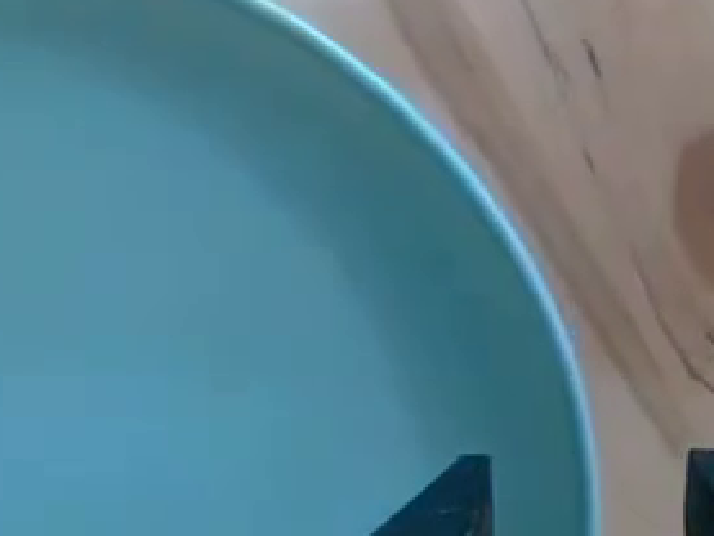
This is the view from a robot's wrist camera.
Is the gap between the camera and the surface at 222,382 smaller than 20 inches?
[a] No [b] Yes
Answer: b
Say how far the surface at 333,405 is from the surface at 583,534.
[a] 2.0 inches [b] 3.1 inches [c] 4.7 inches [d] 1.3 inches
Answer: a
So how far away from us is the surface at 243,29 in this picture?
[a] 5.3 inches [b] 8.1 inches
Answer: a
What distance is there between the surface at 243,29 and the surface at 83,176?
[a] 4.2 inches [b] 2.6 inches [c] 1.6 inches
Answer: c
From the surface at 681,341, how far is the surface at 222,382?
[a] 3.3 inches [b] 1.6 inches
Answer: a
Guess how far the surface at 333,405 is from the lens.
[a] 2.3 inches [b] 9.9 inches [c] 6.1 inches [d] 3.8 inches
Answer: c
